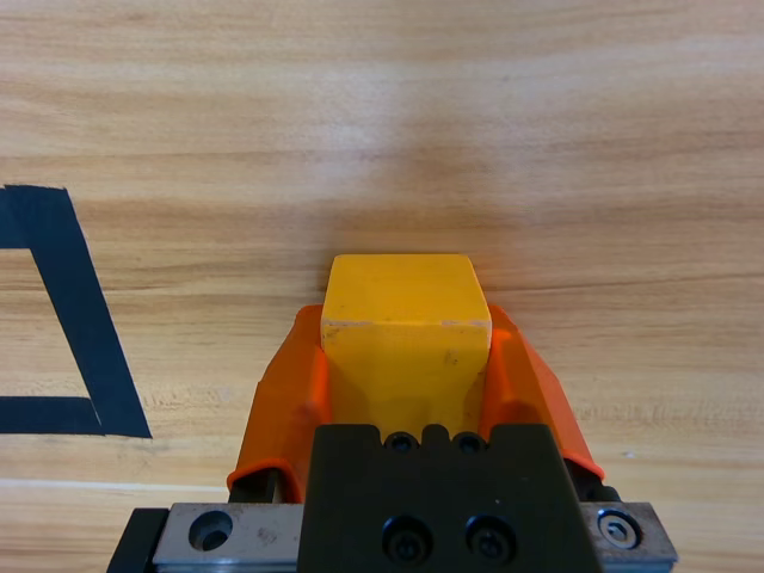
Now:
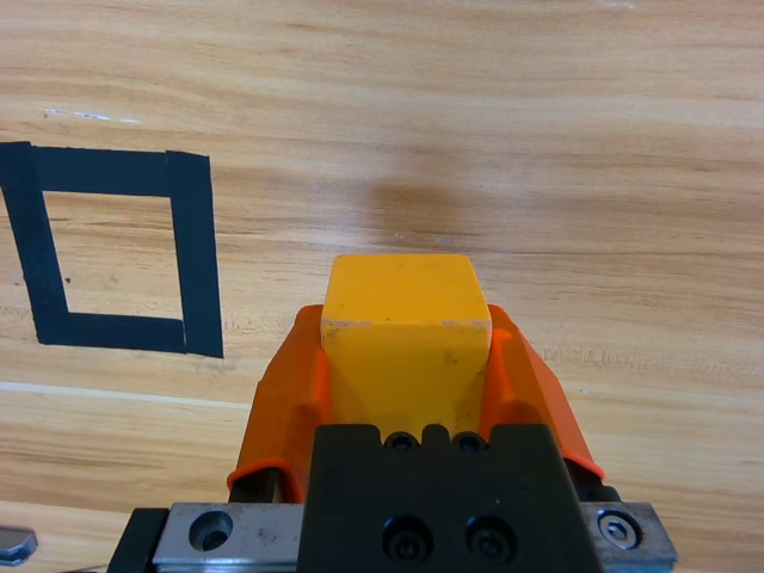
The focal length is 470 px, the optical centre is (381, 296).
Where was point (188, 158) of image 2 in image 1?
[40, 194]
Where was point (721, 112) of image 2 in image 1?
out of view
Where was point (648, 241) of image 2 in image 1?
[723, 260]
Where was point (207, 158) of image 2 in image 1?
[64, 191]
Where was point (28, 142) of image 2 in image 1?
out of view
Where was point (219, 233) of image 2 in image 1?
[108, 291]
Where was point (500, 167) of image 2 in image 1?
[493, 170]
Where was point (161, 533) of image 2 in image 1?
on the gripper
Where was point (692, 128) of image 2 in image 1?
out of view
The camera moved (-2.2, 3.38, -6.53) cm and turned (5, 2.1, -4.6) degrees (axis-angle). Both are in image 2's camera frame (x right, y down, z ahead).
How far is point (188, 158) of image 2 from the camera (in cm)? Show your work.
In image 1: (40, 194)
Lens distortion: small
Corrected for the turn = (40, 194) rotated by (-5, -2.1, 4.6) degrees = (27, 206)
Parallax in x = 27 − 188 = -161 px
Pixels from centre = 27 − 381 = -354 px
Depth = (focal length × move right − pixels from centre × move ahead) ÷ parallax = (470 × (-2.2) − (-354) × (-6.53)) ÷ (-161) = (-1034 − 2311.62) ÷ (-161) = -3345.62 ÷ (-161) = 20.8 cm
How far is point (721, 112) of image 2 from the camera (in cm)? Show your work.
In image 1: out of view, so can't triangulate
Depth by eye ≈ 18.5 cm
